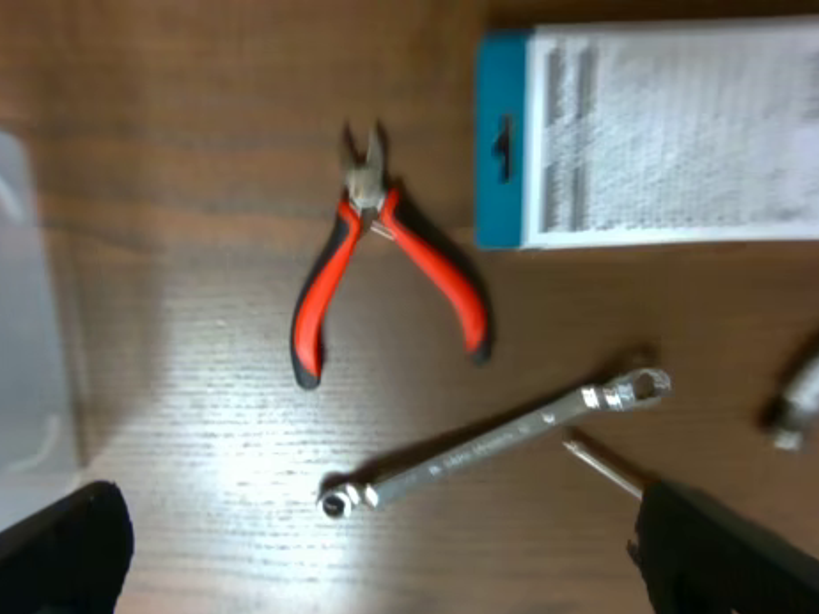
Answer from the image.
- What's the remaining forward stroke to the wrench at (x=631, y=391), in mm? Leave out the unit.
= 145
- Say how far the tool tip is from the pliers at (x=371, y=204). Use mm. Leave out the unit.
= 155
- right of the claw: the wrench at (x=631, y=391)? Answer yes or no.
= yes
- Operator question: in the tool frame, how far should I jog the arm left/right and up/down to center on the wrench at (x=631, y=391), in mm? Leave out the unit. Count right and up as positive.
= [113, -64]
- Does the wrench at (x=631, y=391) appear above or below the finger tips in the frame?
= above
